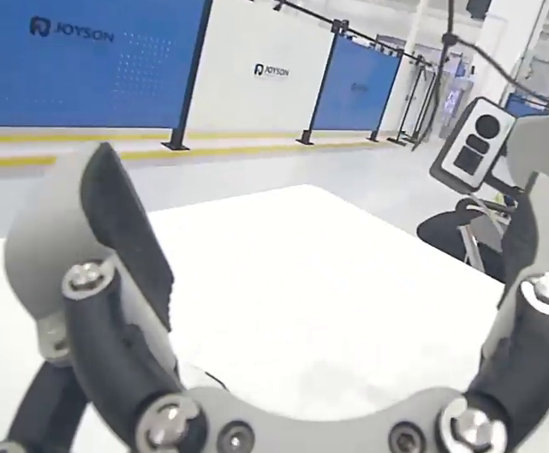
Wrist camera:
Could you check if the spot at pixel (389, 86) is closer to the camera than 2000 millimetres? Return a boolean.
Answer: false
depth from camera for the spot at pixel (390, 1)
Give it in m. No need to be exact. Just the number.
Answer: 5.46
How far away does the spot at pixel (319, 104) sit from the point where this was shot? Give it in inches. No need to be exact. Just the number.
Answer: 138
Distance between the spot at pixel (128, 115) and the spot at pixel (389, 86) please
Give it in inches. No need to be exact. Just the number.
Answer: 114
